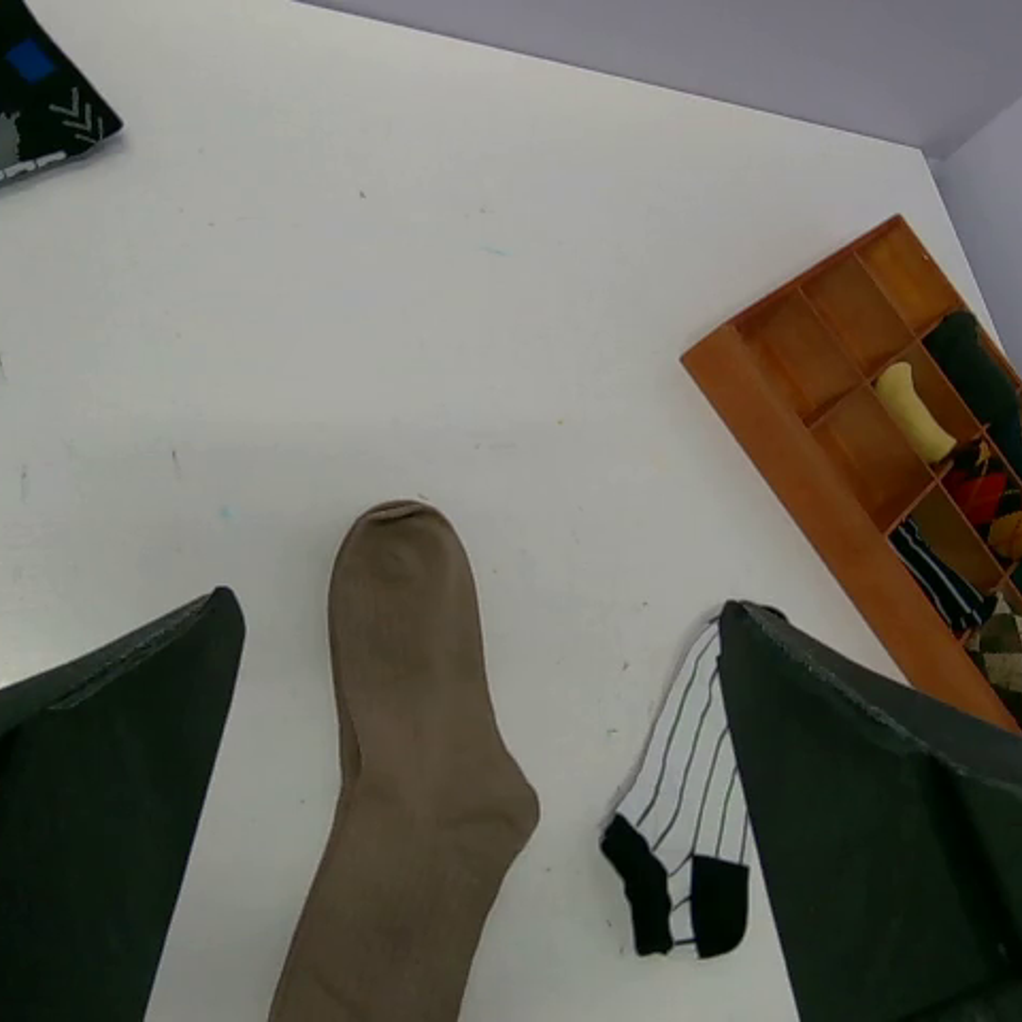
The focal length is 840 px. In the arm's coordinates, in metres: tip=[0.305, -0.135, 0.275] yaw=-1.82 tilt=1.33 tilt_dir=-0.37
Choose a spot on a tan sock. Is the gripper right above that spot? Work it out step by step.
Tan sock: at (435, 820)
Going straight down, the gripper lands at: (233, 771)
Error right in the picture ≈ 0.095 m
Error up in the picture ≈ -0.017 m
Picture right, in the arm's axes = (cos(yaw), sin(yaw)) = (cos(-1.82), sin(-1.82)) = (-0.247, -0.969)
Picture up, in the arm's axes = (-sin(yaw), cos(yaw)) = (0.969, -0.247)
Move = error right × picture right + error up × picture up = 0.095 × (-0.247, -0.969) + (-0.017) × (0.969, -0.247) = (-0.040, -0.088) m
Goal = tip + move = (0.305, -0.135) + (-0.040, -0.088) = (0.265, -0.223) m
Length of the move = √((-0.040)² + (-0.088)²) = 0.097 m
Lined up (within 0.02 m)? 0.097 ≥ 0.02, so no
